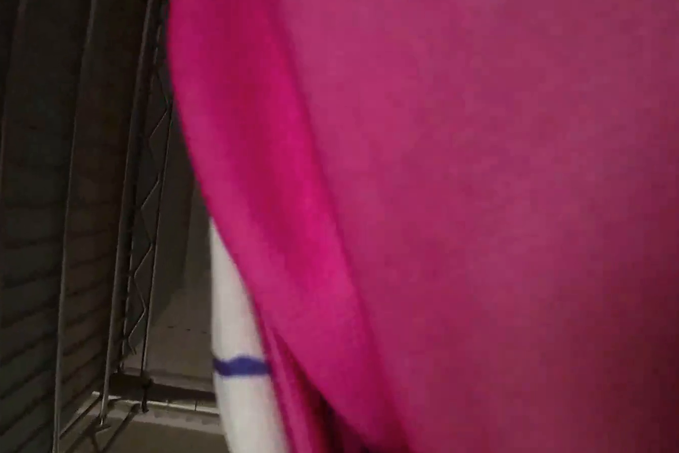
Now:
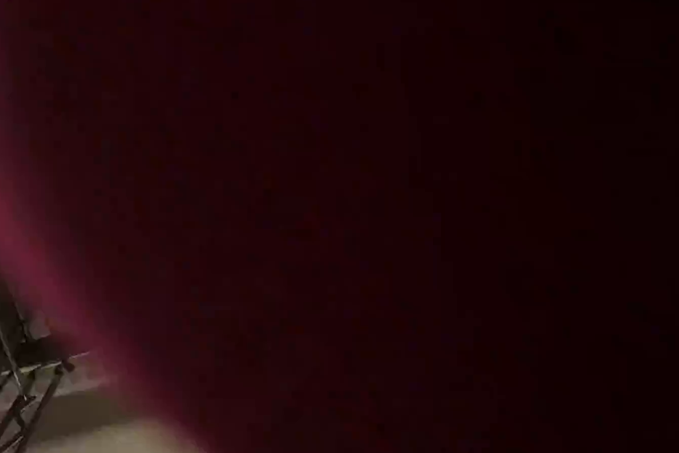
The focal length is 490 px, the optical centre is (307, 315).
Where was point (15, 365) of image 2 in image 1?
[106, 391]
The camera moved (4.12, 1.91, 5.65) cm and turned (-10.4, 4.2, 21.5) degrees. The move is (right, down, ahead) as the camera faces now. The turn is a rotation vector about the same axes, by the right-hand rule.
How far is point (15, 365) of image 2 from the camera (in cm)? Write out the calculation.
Match in image 1: (106, 391)
Lens distortion: too large to triangulate
Estimated depth ≈ 35.4 cm
